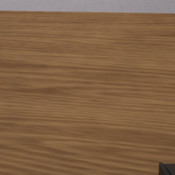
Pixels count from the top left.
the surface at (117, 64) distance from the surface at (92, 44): 5.0 cm.
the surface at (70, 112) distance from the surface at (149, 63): 9.9 cm.
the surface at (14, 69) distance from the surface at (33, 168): 11.1 cm.
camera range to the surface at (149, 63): 18.6 cm.
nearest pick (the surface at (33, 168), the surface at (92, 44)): The surface at (33, 168).
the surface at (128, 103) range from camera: 14.6 cm.
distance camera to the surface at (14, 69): 18.8 cm.
